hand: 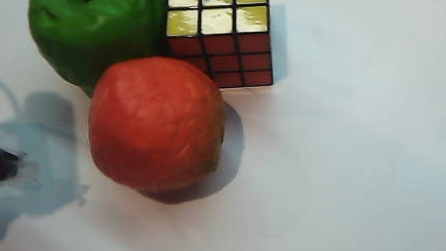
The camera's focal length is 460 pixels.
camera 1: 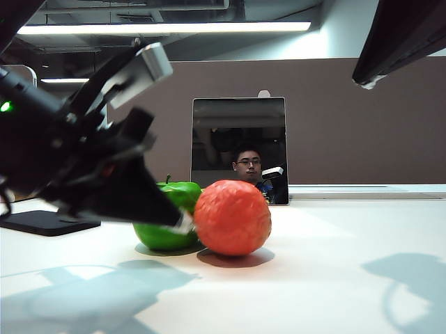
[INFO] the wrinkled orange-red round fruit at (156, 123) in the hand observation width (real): 2.6 inches
